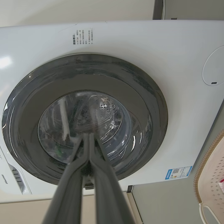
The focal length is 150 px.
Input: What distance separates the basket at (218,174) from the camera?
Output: ~0.507 m.
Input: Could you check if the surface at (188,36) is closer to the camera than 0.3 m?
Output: No.
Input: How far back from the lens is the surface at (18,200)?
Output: ~1.315 m.
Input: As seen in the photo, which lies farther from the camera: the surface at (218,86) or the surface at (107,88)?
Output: The surface at (218,86).
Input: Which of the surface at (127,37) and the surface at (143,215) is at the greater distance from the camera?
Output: The surface at (143,215).
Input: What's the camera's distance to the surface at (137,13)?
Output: ~0.935 m.
